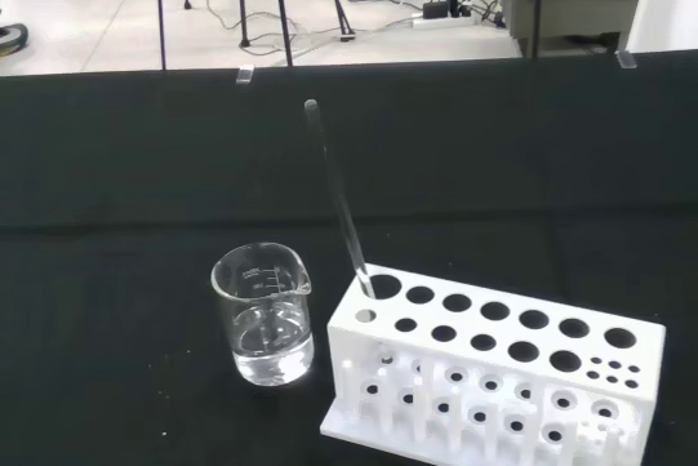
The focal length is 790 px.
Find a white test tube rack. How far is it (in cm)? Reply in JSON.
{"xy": [523, 393], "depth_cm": 54.9}
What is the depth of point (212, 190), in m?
0.837
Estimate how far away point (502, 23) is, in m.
2.811
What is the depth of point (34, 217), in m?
0.807
